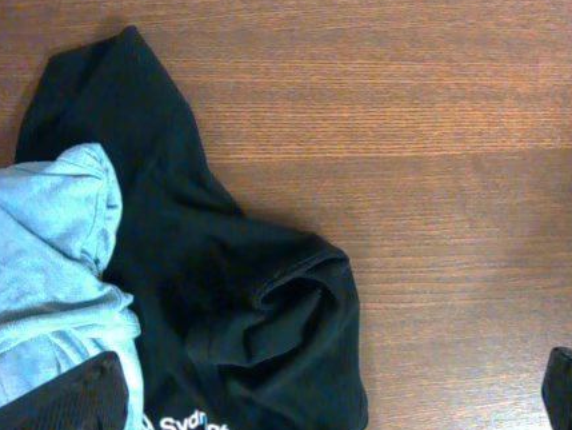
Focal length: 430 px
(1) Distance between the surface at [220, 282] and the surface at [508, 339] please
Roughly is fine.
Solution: 8 in
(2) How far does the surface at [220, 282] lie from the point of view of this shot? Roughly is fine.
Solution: 11 in
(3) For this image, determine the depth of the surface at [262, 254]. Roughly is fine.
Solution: 11 in
